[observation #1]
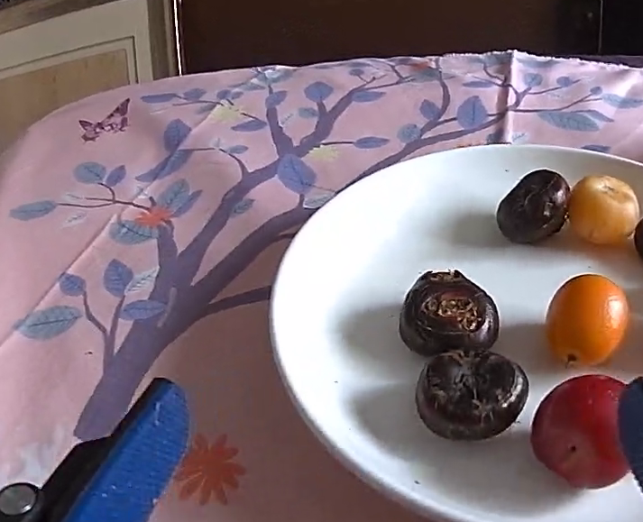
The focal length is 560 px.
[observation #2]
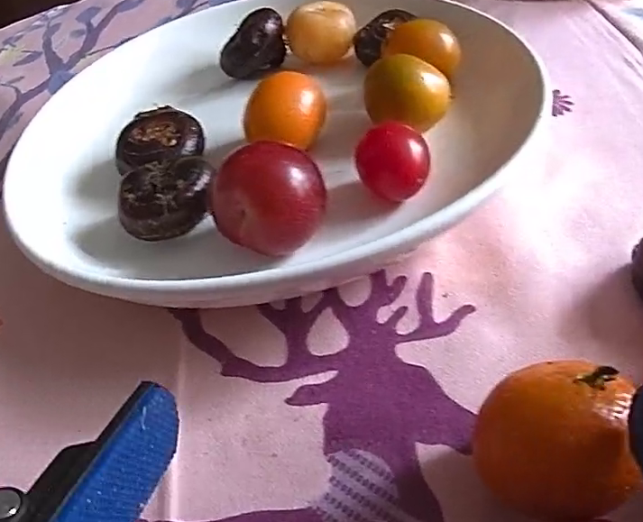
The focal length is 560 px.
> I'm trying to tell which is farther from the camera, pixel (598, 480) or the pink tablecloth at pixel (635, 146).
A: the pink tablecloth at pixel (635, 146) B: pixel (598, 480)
A
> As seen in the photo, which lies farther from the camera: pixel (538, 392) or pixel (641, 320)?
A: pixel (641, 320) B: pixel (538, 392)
A
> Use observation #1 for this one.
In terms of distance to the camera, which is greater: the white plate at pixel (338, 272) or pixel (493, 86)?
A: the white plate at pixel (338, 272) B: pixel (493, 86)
B
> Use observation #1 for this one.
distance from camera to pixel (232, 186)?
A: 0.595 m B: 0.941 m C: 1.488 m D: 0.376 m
D
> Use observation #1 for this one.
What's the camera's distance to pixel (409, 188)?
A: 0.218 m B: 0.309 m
B
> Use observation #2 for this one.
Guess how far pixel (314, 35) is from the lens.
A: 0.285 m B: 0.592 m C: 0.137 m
A
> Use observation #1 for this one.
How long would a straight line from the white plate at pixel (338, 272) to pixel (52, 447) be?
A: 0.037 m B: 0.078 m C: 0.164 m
C
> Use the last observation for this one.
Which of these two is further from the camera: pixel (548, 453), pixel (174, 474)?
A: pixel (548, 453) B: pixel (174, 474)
B
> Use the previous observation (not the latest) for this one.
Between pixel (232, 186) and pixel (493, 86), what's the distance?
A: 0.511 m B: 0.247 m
B
